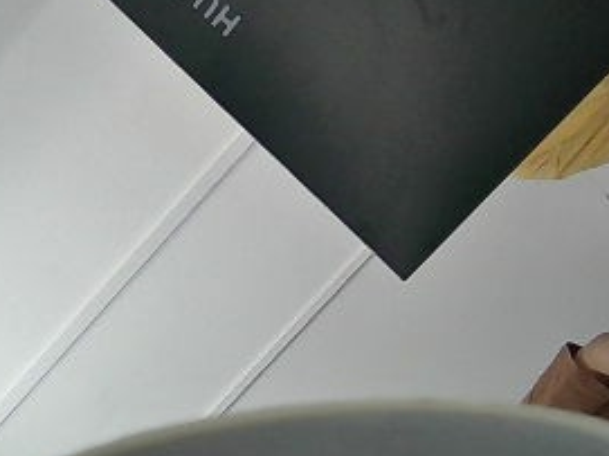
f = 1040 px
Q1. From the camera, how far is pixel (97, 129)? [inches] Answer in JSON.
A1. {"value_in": 101.0}

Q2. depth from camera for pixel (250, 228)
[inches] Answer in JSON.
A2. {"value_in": 104.2}

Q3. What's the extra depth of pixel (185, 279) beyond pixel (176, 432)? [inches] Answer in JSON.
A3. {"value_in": 99.1}

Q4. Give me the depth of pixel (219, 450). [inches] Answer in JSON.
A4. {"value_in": 5.7}

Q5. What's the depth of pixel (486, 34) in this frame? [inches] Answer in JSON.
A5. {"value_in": 28.7}

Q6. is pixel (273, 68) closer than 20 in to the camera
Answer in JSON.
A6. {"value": false}

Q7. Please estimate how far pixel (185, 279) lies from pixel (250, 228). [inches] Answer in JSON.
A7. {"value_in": 8.5}

